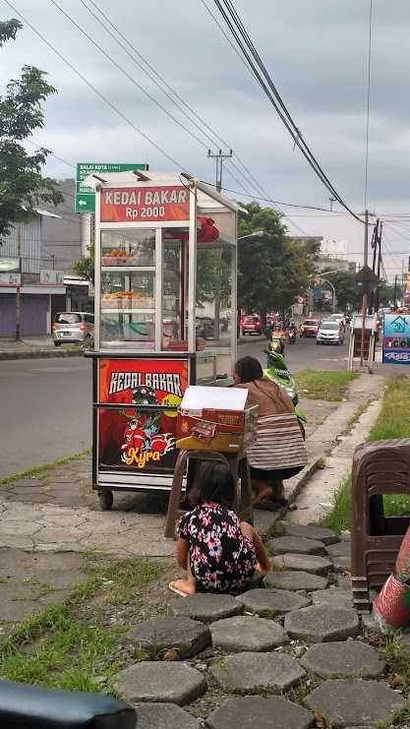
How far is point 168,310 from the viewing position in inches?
267

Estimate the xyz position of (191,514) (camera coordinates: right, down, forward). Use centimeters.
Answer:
(-8, 85, 480)

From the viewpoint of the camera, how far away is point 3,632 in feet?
13.4

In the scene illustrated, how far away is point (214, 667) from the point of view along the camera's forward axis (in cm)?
363

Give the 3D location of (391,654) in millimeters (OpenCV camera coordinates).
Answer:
(819, 1272, 3694)

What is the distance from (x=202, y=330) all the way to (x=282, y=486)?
1.47m

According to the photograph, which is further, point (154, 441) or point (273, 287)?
point (273, 287)

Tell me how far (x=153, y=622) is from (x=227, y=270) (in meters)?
4.34

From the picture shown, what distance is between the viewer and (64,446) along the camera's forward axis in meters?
10.2

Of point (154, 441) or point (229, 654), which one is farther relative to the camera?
point (154, 441)

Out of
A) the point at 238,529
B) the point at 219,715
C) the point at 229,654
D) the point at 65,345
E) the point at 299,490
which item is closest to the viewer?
the point at 219,715

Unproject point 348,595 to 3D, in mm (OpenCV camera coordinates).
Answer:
(771, 1241, 4529)

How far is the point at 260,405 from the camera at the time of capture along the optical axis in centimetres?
657

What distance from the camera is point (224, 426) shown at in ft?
17.4

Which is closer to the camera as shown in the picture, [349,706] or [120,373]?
[349,706]

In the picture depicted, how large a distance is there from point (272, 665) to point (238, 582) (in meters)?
1.01

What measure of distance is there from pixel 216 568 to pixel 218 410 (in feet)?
3.60

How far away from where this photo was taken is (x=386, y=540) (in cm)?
429

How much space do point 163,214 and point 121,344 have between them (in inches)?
42.3

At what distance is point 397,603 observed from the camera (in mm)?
3840

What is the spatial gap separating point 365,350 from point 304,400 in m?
9.78

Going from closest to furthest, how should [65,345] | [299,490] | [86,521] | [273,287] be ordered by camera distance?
[86,521] < [299,490] < [65,345] < [273,287]

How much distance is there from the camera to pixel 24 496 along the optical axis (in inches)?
281
